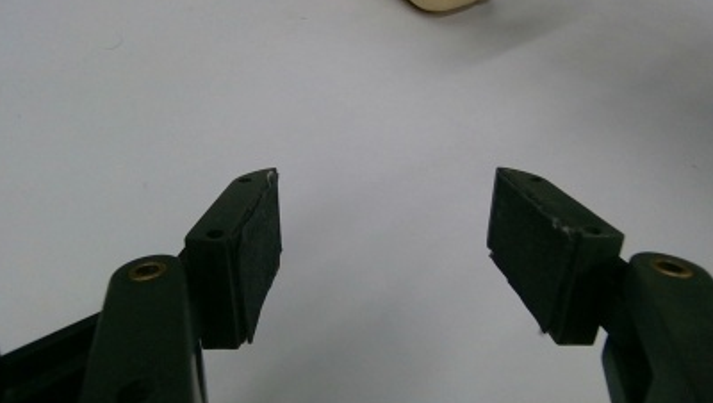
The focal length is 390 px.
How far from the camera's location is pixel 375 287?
0.166m

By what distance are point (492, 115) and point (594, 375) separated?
149mm

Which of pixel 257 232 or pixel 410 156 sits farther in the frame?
pixel 410 156

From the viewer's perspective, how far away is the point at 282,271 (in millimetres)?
164

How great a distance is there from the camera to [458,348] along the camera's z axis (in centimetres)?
15.7

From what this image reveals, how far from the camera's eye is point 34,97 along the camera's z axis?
19.5 cm

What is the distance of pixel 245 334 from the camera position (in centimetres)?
8.0

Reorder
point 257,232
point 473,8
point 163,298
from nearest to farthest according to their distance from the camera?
point 163,298
point 257,232
point 473,8

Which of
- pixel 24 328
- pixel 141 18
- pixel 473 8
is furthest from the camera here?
pixel 473 8

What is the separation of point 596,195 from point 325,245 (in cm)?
15.5

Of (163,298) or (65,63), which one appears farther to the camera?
(65,63)

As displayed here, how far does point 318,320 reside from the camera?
0.156 m

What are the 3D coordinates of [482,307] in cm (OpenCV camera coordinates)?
(5.5, 4.6, 16.8)

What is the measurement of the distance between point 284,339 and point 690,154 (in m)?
0.274

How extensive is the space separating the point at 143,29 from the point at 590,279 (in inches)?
10.41

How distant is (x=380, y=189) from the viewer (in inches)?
7.65

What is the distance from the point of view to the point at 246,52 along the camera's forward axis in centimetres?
23.5

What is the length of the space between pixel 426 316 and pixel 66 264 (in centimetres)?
14.6

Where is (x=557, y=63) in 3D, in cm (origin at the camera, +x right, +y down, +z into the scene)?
(14.6, -10.1, 27.7)

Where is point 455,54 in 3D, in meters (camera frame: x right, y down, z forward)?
(0.068, -0.102, 0.265)

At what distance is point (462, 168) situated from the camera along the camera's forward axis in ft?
0.686

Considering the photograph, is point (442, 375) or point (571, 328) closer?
point (571, 328)

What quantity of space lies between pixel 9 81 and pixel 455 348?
0.824 ft
